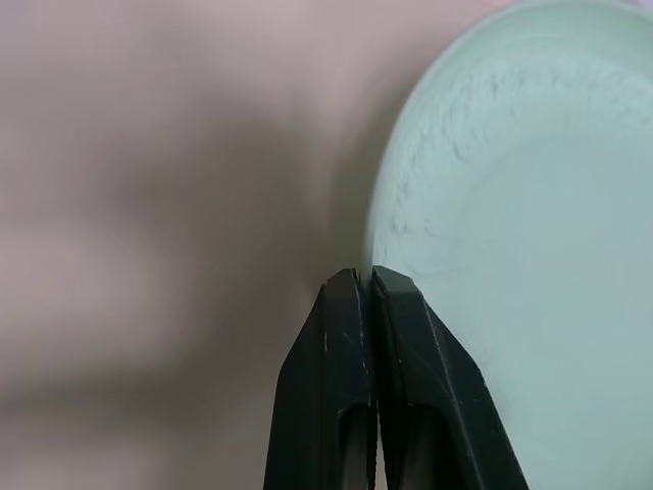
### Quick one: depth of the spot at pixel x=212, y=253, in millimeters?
Around 108 mm.

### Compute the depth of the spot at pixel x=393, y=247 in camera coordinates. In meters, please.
Roughly 0.116 m.

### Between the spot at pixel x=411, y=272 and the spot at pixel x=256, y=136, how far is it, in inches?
Looks like 2.4 in.

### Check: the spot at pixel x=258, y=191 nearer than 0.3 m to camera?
Yes

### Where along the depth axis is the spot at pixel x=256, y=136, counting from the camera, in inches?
Close to 4.6 in.

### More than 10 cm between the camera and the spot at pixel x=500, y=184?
Yes

